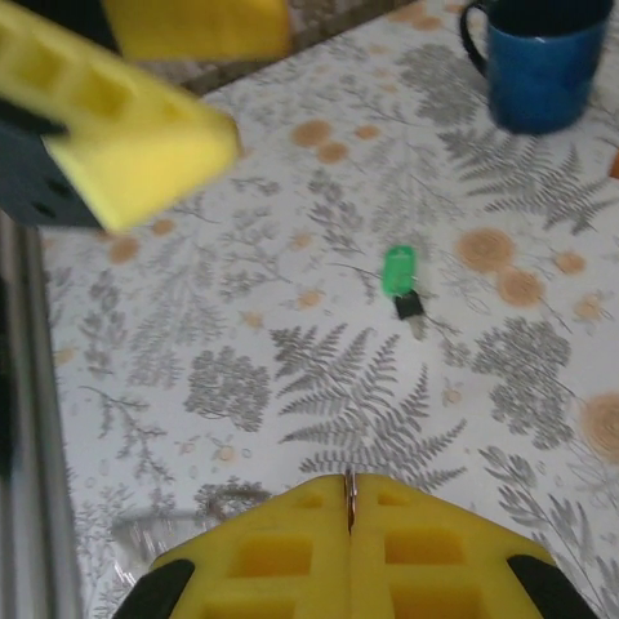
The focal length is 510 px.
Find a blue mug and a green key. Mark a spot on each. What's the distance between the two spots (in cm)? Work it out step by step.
Blue mug: pixel (540, 63), depth ~ 36.0 cm
Green key: pixel (400, 258), depth ~ 36.4 cm
Gap in the image plane ~ 17.3 cm
Depth gap = 36.4 - 36.0 = 0.4 cm
Total distance = sqrt(gap in the image plane**2 + depth gap**2) = sqrt(17.3**2 + 0.4**2) = 17.3 cm
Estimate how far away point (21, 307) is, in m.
0.42
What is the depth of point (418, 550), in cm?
7.2
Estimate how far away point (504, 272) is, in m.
0.35
